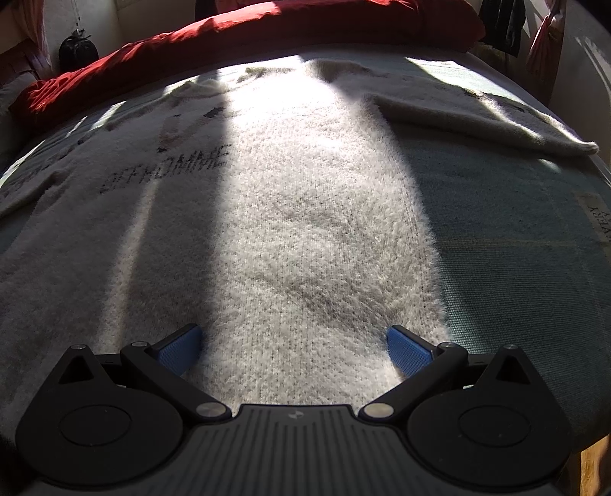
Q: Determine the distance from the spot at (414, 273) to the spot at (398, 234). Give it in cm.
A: Roughly 2.7 cm in a straight line.
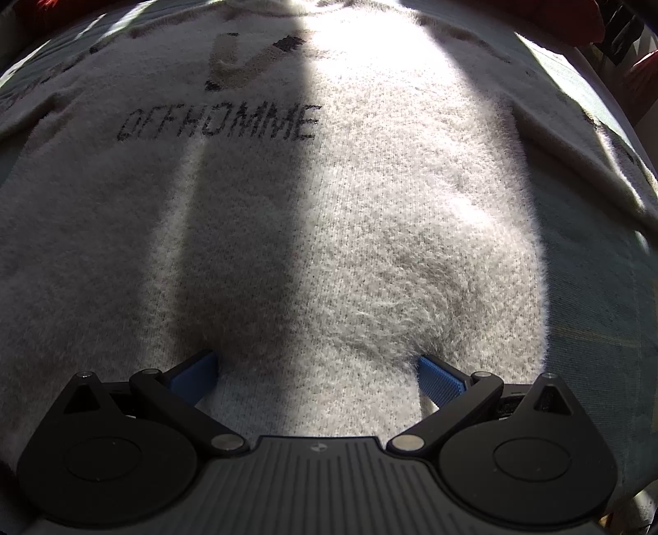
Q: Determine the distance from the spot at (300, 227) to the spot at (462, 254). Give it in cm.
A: Roughly 8.7 cm in a straight line.
